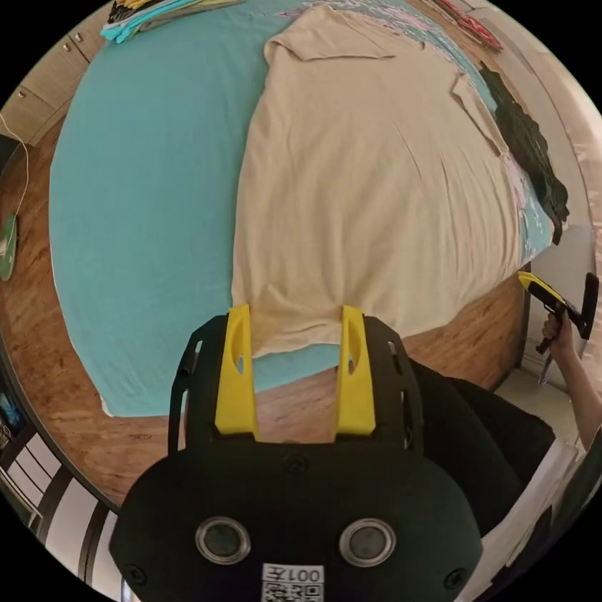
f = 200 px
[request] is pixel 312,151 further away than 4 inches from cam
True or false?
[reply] True.
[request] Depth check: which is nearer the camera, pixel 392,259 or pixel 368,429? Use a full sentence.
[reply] Of the two, pixel 392,259 and pixel 368,429, the one nearest the camera is pixel 368,429.
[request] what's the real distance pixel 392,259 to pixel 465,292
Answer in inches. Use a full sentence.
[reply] Between pixel 392,259 and pixel 465,292, the distance is 6.3 inches.
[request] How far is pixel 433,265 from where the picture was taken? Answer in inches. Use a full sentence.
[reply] From the look of it, pixel 433,265 is 9.3 inches from the camera.
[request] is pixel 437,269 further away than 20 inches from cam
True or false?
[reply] False.
